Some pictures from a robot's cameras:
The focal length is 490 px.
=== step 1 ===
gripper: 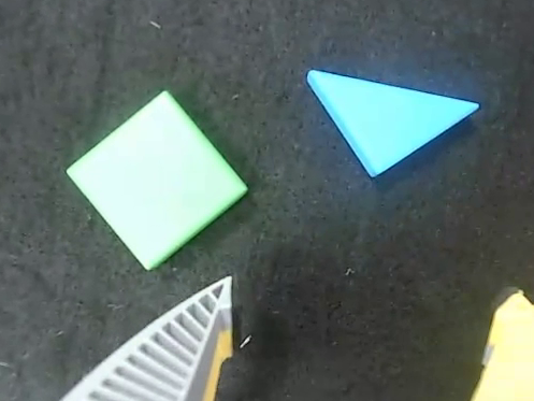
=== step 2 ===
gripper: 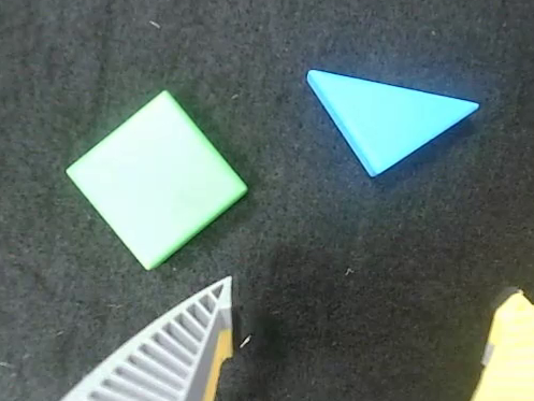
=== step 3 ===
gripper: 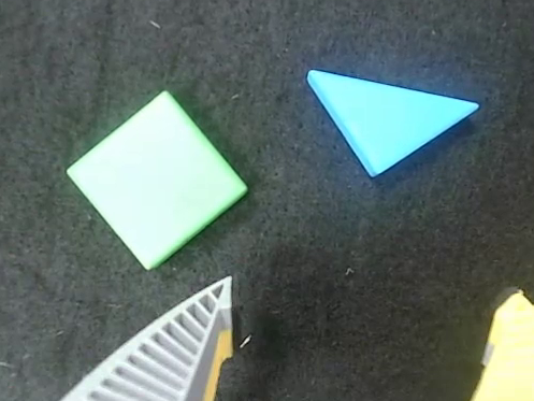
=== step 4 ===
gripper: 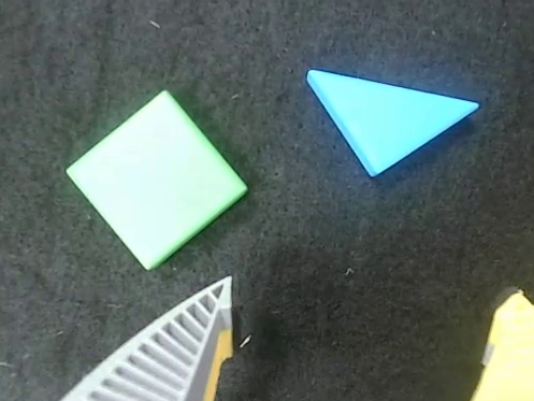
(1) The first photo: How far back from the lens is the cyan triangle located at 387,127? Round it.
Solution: Around 0.13 m
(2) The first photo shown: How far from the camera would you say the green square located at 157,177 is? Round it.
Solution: Around 0.13 m
